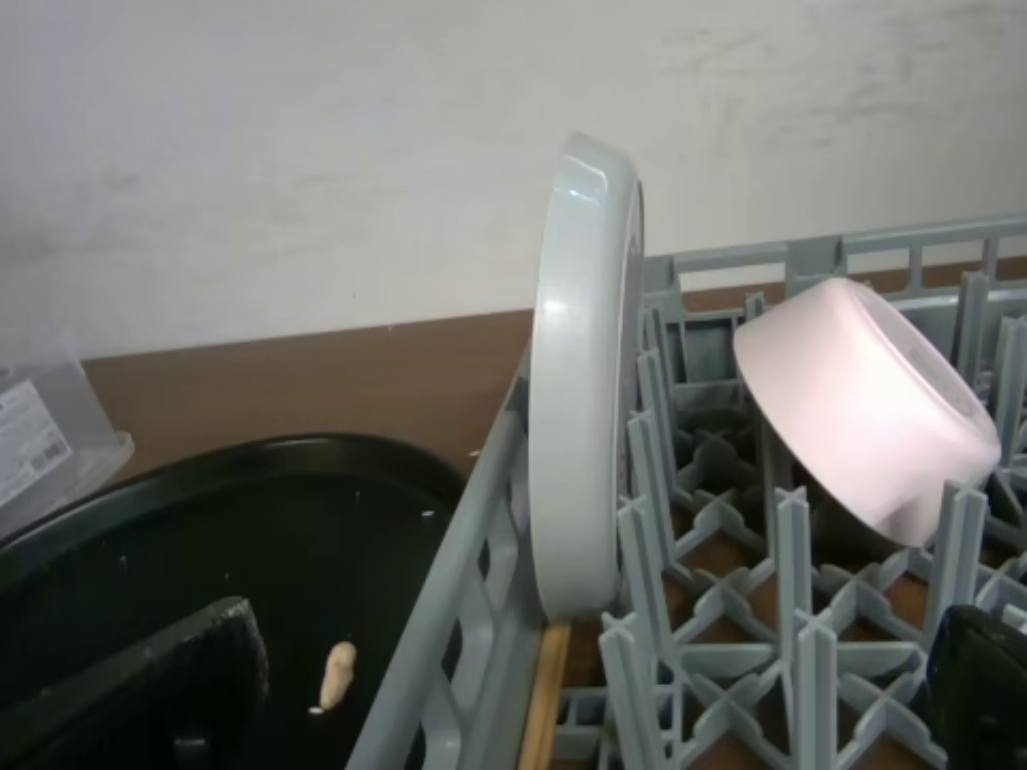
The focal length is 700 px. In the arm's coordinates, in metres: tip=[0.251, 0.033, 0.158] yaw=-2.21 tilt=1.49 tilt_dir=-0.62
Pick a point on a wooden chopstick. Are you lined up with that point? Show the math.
Wooden chopstick: at (546, 696)
Spot straight below the gripper: below the picture
Error right in the picture: about -0.041 m
Error up in the picture: about 0.098 m
Picture right, in the arm's axes = (cos(yaw), sin(yaw)) = (cos(-2.21), sin(-2.21)) = (-0.597, -0.803)
Picture up, in the arm's axes = (-sin(yaw), cos(yaw)) = (0.803, -0.597)
Move = error right * picture right + error up * picture up = -0.041 * (-0.597, -0.803) + 0.098 * (0.803, -0.597) = (0.103, -0.026) m
Target = tip + move = (0.251, 0.033) + (0.103, -0.026) = (0.354, 0.007) m
Length of the move = sqrt(0.103^2 + (-0.026)^2) = 0.106 m
Lined up (within 0.02 m)? 0.106 >= 0.02, so no
